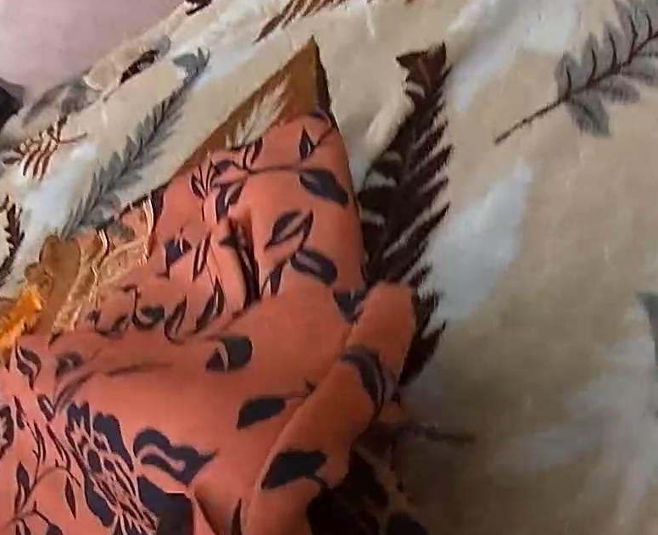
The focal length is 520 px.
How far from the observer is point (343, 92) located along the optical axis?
28.7cm

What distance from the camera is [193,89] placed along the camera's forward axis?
1.240 ft

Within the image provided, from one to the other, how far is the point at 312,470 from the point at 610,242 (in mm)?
141

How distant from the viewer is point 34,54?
49.0cm

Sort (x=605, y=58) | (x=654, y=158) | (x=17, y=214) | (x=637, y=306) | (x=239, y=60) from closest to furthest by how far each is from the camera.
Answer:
(x=637, y=306)
(x=654, y=158)
(x=605, y=58)
(x=239, y=60)
(x=17, y=214)

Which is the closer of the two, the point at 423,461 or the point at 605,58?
the point at 423,461

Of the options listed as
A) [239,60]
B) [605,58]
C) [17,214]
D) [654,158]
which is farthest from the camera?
[17,214]

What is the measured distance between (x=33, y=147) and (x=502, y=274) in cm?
52.5

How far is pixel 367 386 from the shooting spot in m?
0.112

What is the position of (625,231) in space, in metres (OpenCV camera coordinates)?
(0.110, -0.018, 0.170)

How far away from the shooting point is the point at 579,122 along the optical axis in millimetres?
203

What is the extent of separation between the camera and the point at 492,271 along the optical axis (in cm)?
19.1

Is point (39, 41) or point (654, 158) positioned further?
point (39, 41)

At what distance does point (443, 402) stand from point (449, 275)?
0.166 feet

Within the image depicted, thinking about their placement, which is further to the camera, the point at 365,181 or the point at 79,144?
the point at 79,144

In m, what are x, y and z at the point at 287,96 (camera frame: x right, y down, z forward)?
(-0.023, -0.108, 0.314)

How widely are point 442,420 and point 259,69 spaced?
10.82 inches

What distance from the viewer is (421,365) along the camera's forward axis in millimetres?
184

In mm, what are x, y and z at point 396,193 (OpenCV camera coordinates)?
(31, -34, 234)

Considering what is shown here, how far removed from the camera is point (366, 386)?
0.111 meters

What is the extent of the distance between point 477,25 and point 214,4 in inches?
10.48

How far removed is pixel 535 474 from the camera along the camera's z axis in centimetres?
14.4

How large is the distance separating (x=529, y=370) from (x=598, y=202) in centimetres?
7.3
